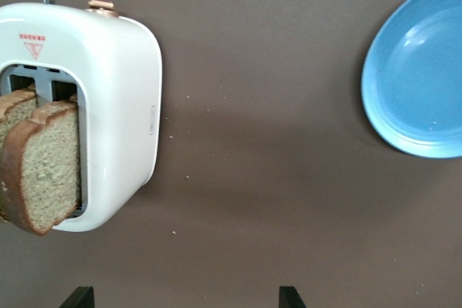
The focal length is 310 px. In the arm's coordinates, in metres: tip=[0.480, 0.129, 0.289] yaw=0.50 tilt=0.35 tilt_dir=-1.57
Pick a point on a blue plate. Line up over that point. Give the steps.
Blue plate: at (412, 79)
Spot straight below the gripper: (236, 136)
Gap right in the picture ≈ 0.210 m
Gap up in the picture ≈ 0.077 m
Picture right, in the arm's axes = (cos(yaw), sin(yaw)) = (cos(0.50), sin(0.50)) = (0.878, 0.479)
Picture up, in the arm's axes = (-sin(yaw), cos(yaw)) = (-0.479, 0.878)
Move = gap right × picture right + gap up × picture up = 0.210 × (0.878, 0.479) + 0.077 × (-0.479, 0.878) = (0.147, 0.168) m
Target = tip + move = (0.480, 0.129) + (0.147, 0.168) = (0.627, 0.297) m
Length of the move = √(0.147² + 0.168²) = 0.223 m
Already lined up (within 0.02 m)? 0.223 ≥ 0.02, so no
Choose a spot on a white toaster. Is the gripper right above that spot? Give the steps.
White toaster: at (94, 53)
Spot straight below the gripper: (236, 136)
Gap right in the picture ≈ -0.110 m
Gap up in the picture ≈ 0.115 m
Picture right, in the arm's axes = (cos(yaw), sin(yaw)) = (cos(0.50), sin(0.50)) = (0.878, 0.479)
Picture up, in the arm's axes = (-sin(yaw), cos(yaw)) = (-0.479, 0.878)
Move = gap right × picture right + gap up × picture up = -0.110 × (0.878, 0.479) + 0.115 × (-0.479, 0.878) = (-0.152, 0.048) m
Target = tip + move = (0.480, 0.129) + (-0.152, 0.048) = (0.328, 0.177) m
Length of the move = √((-0.152)² + 0.048²) = 0.159 m
Lined up (within 0.02 m)? 0.159 ≥ 0.02, so no
